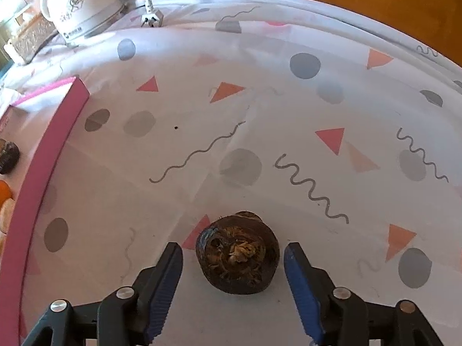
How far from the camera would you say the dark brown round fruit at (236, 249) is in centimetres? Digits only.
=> 12.3
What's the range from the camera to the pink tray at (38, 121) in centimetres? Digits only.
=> 23.0
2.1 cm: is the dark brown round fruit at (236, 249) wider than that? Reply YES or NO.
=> YES.
